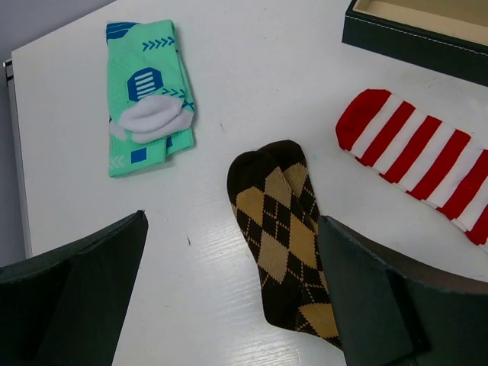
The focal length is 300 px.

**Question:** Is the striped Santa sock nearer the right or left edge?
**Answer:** Right

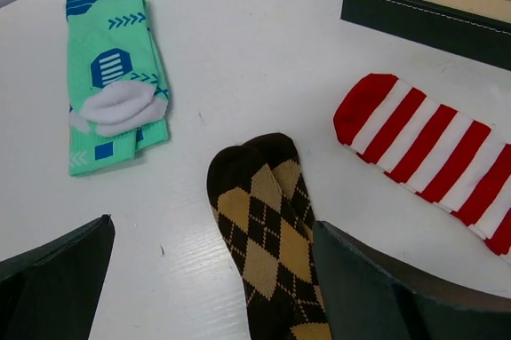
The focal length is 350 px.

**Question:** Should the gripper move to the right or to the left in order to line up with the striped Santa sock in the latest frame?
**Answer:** Right

